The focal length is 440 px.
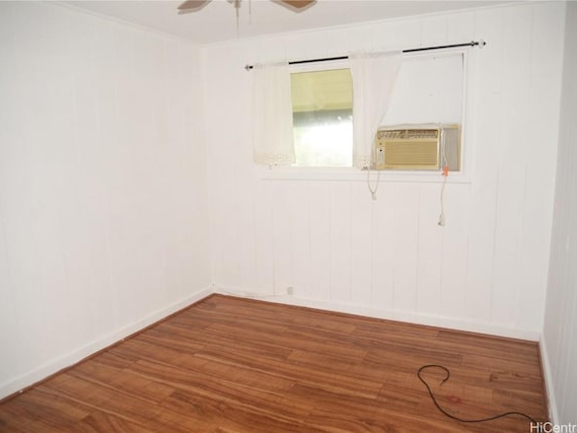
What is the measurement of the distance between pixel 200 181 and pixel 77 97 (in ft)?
4.86

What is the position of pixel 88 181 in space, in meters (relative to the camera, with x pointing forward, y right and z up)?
(3.16, -1.44, 0.26)

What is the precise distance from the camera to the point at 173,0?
2.92 m

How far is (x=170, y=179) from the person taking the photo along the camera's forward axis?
12.9 ft

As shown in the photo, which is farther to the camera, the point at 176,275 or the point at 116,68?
the point at 176,275

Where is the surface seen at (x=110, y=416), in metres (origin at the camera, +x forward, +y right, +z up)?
(2.51, -1.02, -1.14)

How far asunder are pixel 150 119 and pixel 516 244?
306cm

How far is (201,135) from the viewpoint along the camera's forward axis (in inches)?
169

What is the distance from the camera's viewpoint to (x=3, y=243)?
2646mm

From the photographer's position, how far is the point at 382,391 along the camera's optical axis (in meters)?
2.70

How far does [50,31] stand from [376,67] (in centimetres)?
234

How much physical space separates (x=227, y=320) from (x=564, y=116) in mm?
2980

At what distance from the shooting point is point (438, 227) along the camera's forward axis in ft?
11.5

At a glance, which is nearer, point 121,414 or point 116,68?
point 121,414

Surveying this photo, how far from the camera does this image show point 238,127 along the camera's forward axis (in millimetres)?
4204

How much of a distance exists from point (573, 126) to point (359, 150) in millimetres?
1523

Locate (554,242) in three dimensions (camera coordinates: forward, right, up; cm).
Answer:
(298, 180, -18)

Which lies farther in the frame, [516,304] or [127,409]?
[516,304]

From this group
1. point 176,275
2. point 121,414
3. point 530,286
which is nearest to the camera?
point 121,414

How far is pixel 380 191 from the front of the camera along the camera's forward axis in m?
3.68

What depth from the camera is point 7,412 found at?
2.58 meters

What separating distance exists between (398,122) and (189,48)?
2039mm

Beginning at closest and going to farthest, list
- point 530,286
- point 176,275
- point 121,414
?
point 121,414 < point 530,286 < point 176,275
